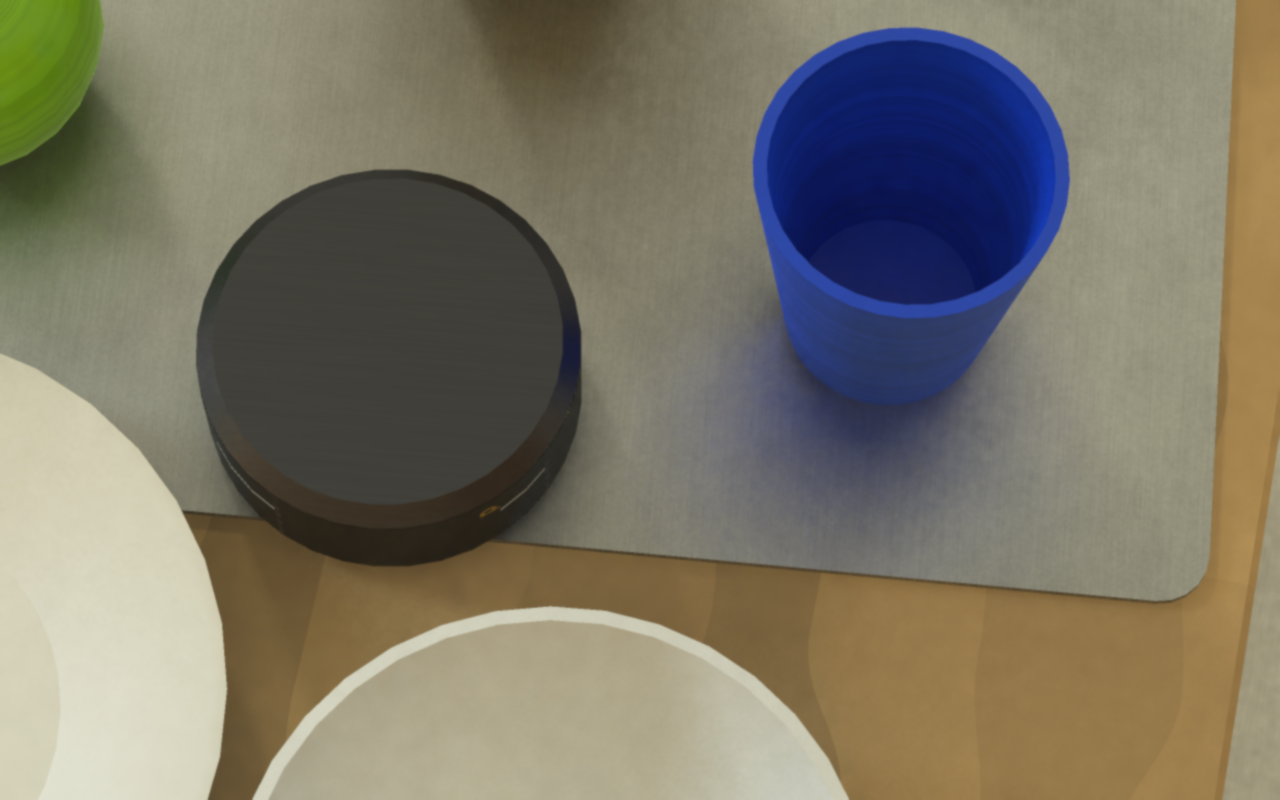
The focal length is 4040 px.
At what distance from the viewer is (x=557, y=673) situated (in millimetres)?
878

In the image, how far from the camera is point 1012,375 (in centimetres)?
92.3

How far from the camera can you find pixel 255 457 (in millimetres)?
878

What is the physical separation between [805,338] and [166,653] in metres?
0.157

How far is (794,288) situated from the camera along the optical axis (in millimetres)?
864

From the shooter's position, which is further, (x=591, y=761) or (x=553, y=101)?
(x=553, y=101)

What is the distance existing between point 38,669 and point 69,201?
0.114 m

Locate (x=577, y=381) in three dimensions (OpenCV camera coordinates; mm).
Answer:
(-14, -4, 890)

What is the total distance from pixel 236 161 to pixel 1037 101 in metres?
0.195

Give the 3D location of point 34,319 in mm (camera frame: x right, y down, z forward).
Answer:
(-139, -18, 926)

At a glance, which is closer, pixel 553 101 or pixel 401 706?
pixel 401 706

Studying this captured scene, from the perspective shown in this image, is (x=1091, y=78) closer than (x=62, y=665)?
No

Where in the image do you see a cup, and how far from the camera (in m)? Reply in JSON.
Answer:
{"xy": [905, 206], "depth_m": 0.926}

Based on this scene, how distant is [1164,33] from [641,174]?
0.423ft

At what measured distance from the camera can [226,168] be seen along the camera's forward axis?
939 mm

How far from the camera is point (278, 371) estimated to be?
88.4 cm

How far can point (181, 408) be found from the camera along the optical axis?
918 mm

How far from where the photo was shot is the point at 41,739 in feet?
2.909
